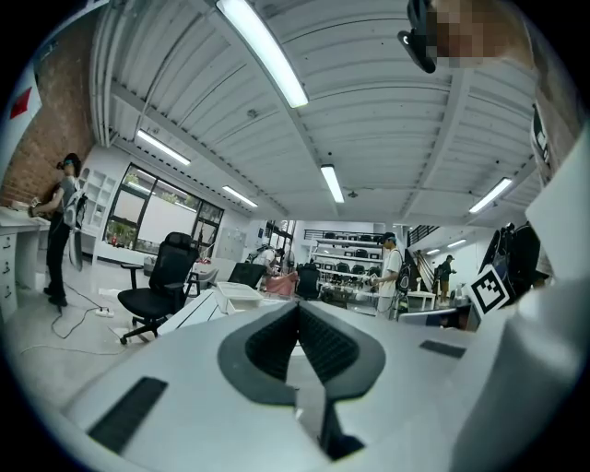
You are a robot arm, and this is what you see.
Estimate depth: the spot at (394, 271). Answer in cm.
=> 141.9 cm
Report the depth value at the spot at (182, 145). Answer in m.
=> 2.153 m
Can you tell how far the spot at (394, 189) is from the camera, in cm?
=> 244.9 cm
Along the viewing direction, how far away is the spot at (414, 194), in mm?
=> 2432 mm
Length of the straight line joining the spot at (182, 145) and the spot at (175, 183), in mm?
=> 1586 mm
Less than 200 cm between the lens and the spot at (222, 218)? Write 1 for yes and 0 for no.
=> 0
